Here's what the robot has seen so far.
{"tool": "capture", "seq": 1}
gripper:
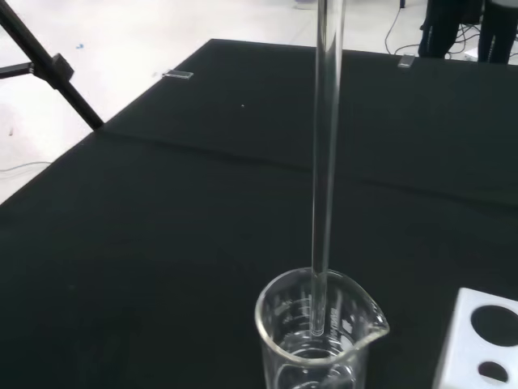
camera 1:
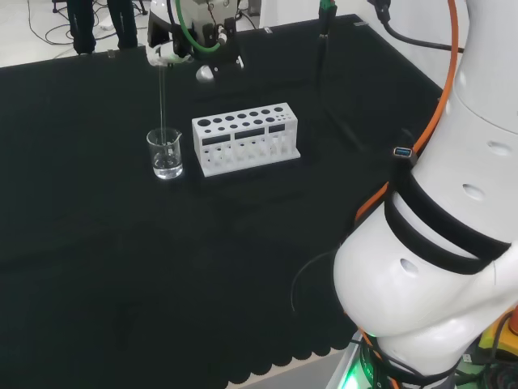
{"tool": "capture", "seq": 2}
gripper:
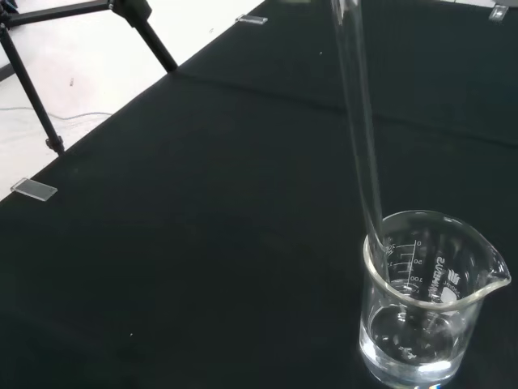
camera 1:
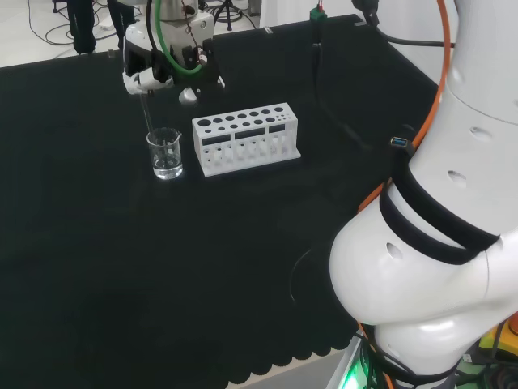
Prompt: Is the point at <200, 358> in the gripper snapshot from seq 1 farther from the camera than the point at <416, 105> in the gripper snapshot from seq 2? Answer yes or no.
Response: no

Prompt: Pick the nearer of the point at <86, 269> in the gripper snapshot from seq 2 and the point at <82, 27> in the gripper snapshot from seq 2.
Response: the point at <86, 269> in the gripper snapshot from seq 2

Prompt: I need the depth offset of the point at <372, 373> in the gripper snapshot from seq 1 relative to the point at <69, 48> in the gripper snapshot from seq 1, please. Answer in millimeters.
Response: approximately -2669 mm

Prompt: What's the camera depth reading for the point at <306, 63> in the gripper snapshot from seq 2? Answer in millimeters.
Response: approximately 646 mm

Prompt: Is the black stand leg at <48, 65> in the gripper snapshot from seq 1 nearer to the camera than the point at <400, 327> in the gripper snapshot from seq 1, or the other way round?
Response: the point at <400, 327> in the gripper snapshot from seq 1

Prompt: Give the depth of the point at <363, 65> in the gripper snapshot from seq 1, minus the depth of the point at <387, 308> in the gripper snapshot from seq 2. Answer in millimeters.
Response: 503 mm

